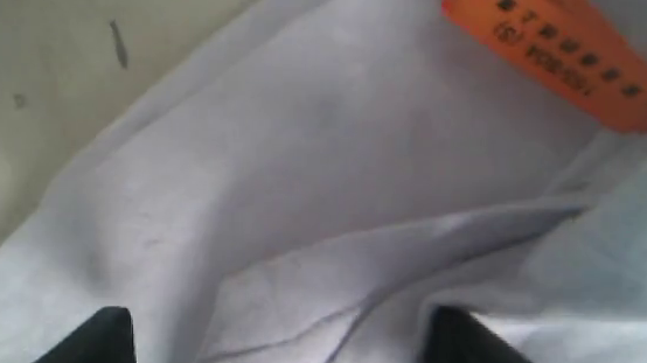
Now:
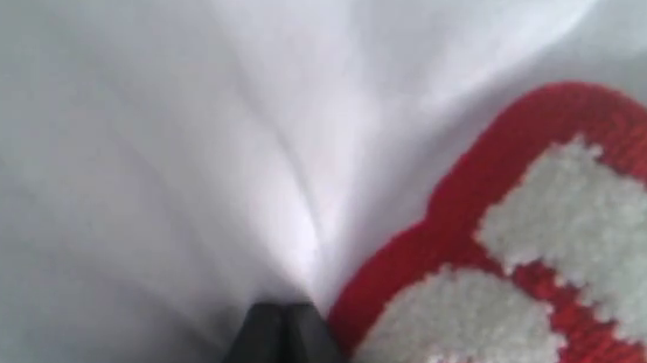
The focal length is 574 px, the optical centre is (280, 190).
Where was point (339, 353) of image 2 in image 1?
on the gripper
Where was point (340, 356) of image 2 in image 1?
on the gripper
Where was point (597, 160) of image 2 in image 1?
out of view
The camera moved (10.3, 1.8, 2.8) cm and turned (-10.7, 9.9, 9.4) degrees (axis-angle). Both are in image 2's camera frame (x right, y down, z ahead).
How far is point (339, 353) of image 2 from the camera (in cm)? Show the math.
In image 1: it moves with the camera, so can't triangulate
Depth by eye ≈ 9.6 cm
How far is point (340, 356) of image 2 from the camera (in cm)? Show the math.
In image 1: it moves with the camera, so can't triangulate
Depth by eye ≈ 9.4 cm
